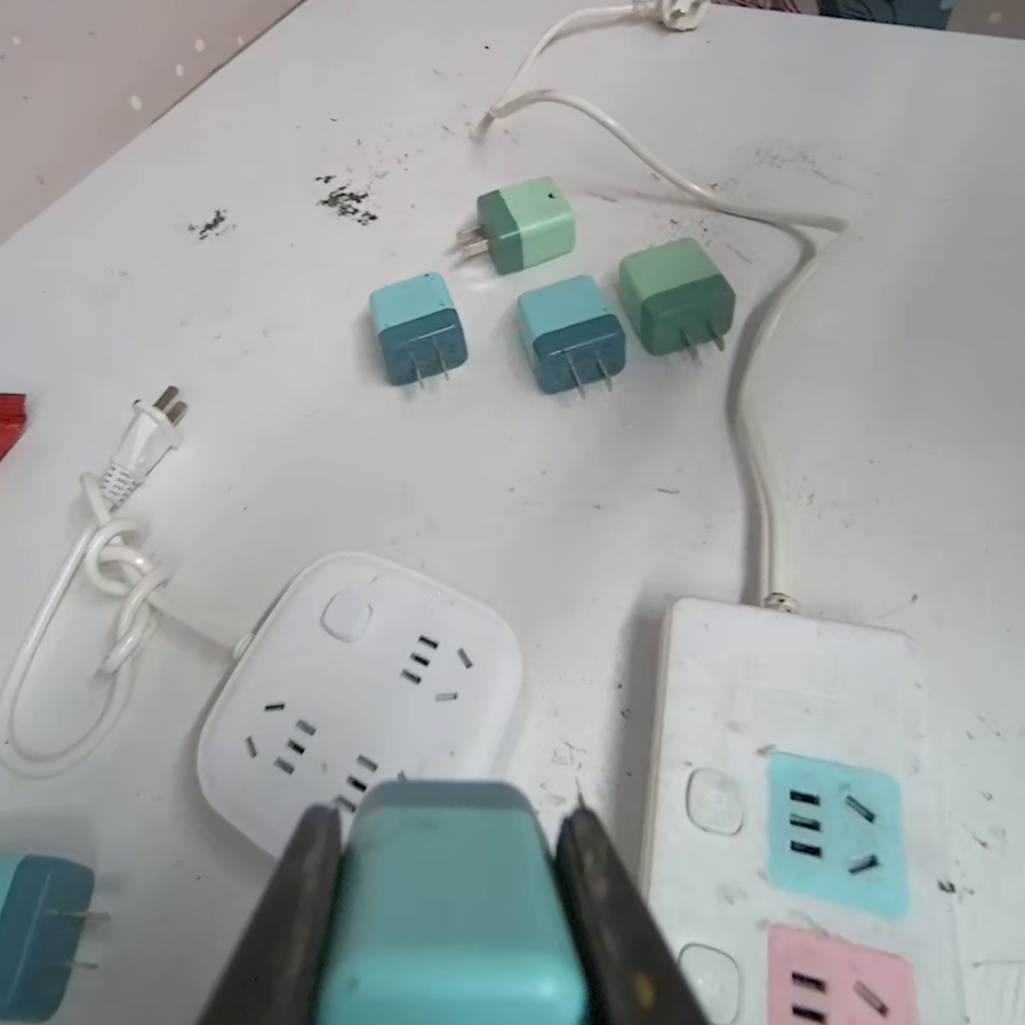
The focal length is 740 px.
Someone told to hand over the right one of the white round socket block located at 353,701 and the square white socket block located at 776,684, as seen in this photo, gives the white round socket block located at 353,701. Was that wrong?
Yes.
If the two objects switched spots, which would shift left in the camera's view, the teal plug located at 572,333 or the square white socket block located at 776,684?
The square white socket block.
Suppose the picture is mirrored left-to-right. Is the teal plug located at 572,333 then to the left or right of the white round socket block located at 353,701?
Left.
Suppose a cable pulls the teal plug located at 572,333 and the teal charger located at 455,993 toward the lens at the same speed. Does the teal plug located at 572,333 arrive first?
No.
